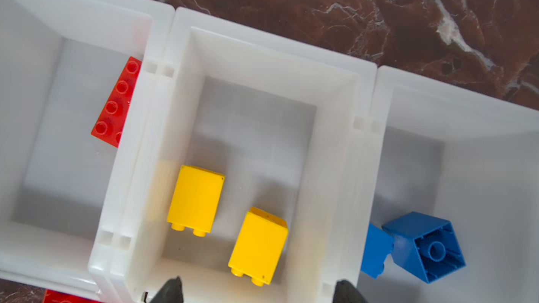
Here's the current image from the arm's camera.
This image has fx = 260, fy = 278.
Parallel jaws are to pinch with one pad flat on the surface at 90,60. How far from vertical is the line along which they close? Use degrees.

1 degree

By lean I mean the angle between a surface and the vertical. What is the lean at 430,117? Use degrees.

2 degrees

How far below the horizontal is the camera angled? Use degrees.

83 degrees

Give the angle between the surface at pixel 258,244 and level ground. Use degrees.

3 degrees

